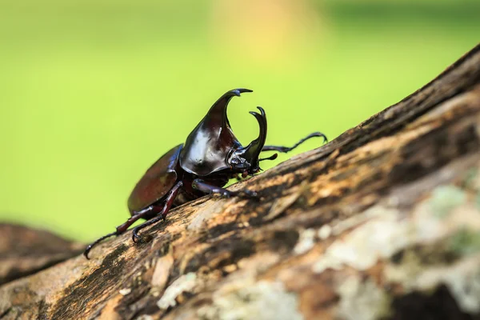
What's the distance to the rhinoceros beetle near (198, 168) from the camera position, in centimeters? 22.0
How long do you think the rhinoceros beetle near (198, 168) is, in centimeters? 7.9
